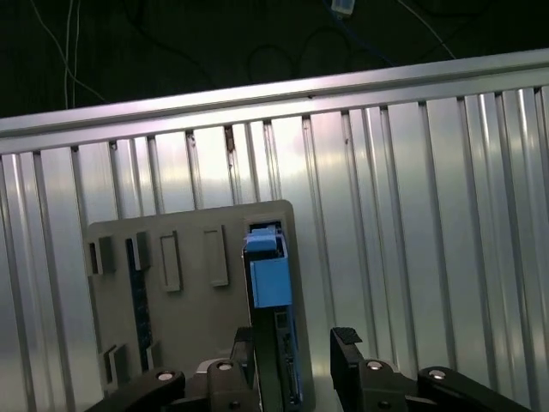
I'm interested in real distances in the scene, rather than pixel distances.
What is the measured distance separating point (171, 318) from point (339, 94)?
0.285 m

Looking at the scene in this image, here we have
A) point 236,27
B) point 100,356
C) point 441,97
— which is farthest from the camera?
point 236,27

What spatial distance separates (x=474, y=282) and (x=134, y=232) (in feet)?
1.132

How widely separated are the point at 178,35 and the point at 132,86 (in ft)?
0.782

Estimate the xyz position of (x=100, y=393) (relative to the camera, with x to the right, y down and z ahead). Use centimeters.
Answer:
(-17.4, 18.6, 34.1)

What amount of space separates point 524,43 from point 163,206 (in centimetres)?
141.6

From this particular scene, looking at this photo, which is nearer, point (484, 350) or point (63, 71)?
point (484, 350)

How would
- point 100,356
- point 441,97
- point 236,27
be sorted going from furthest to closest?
point 236,27
point 441,97
point 100,356

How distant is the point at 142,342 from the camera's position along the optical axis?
32.1cm

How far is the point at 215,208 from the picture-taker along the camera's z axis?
33.9cm

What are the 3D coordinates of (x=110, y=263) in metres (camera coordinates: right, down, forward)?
(-0.159, 0.053, 0.332)

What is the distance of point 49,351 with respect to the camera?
0.350 m

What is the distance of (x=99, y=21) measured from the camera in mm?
1179

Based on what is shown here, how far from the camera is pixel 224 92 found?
1.134ft

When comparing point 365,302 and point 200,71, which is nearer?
point 365,302

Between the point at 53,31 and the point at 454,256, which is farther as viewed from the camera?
the point at 53,31

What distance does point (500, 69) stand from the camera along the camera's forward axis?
1.127 ft

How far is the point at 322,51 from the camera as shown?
1.172 m

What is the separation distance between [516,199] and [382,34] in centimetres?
102.7

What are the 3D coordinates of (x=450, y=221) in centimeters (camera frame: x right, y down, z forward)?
(18.3, 1.2, 34.8)

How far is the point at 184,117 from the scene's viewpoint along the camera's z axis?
1.142ft

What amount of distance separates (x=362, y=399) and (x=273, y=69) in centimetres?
120.7

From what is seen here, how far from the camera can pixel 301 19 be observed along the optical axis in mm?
1170
